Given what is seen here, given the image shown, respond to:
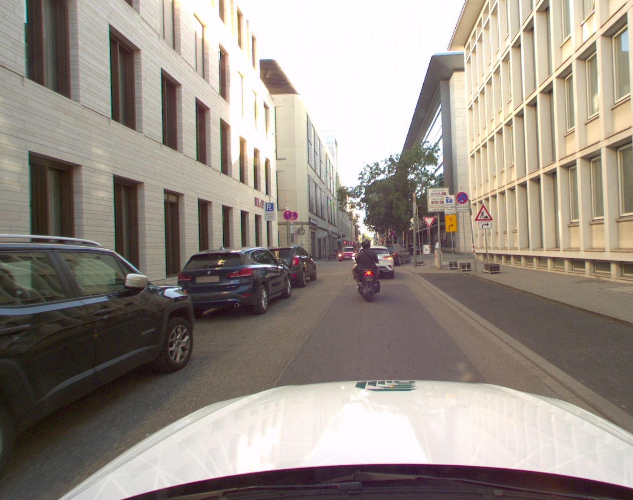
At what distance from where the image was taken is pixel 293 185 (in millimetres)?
39844

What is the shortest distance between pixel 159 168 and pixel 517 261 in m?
15.8

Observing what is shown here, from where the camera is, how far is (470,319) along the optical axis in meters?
7.04

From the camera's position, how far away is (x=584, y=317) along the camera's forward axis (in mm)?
6090

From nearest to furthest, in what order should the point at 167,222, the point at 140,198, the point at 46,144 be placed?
1. the point at 46,144
2. the point at 140,198
3. the point at 167,222

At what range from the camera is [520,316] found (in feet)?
22.1

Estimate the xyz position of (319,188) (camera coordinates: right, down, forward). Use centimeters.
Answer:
(75, -831, 5061)

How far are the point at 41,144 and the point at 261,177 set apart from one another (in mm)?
15723

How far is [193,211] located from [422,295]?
9.60 meters

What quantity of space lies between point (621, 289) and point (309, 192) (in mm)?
36074

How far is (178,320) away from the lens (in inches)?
203

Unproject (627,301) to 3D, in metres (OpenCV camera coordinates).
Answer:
(6.34, 1.06, 6.52)

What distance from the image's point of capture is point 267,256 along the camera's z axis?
10024 millimetres

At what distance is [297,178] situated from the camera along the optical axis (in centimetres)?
3980

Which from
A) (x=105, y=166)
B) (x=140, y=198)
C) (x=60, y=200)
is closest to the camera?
(x=60, y=200)

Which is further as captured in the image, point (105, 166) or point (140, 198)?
point (140, 198)

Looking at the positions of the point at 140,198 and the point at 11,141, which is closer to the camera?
the point at 11,141

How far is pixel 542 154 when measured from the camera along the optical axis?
42.7 ft

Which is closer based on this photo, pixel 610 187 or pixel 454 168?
pixel 610 187

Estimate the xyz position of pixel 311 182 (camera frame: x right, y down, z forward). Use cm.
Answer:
(-24, -787, 4377)

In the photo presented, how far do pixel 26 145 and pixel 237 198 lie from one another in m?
11.7

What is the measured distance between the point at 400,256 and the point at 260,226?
9551 millimetres

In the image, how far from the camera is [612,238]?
9185mm
